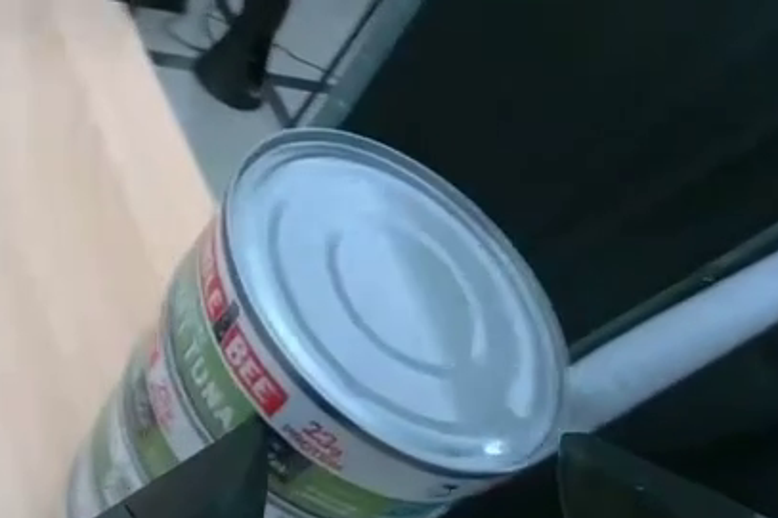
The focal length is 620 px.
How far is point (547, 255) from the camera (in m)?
1.12
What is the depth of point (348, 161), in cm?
13.7
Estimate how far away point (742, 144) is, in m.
0.85
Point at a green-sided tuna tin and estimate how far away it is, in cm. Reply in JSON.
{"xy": [366, 325], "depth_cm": 11.4}
